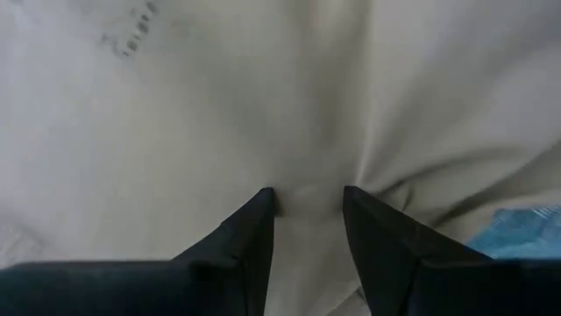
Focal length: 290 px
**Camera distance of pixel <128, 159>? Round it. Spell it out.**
twelve centimetres

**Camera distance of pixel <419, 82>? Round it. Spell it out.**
ten centimetres

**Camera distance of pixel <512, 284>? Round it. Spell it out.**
four centimetres

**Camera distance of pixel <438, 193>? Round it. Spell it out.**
eleven centimetres

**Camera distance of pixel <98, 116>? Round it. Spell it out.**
twelve centimetres

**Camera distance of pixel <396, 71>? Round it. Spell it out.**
eleven centimetres

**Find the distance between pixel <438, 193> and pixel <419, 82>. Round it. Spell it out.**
four centimetres

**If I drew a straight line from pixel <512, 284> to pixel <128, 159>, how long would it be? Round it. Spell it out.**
thirteen centimetres

